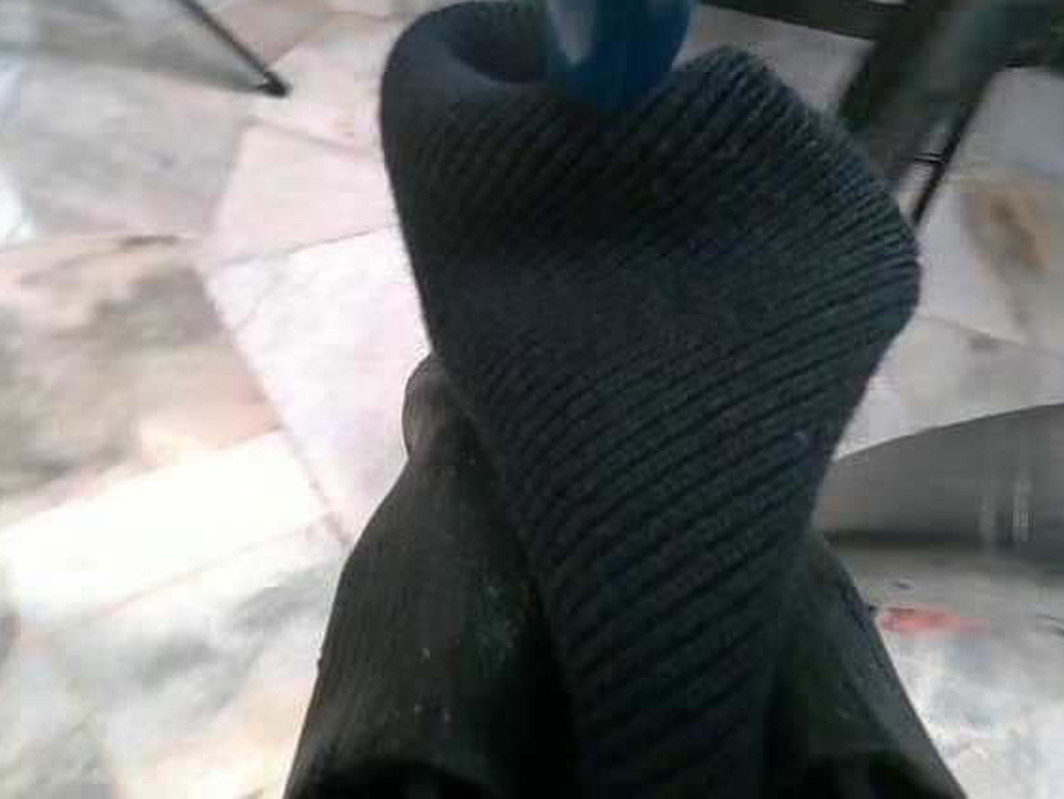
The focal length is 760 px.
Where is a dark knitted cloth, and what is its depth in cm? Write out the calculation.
Pixel: (667, 286)
Edge pixels: (480, 433), (901, 323)
Apparent size = sqrt((901 - 480)^2 + (433 - 323)^2) = 435 px
Actual size: about 3.4 cm
Distance from the camera = focal length * actual size / apparent size = 760 * 3.4 / 435 = 5.9 cm
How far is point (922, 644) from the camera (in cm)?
77.6
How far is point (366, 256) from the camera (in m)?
0.91
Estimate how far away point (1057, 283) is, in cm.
94.8
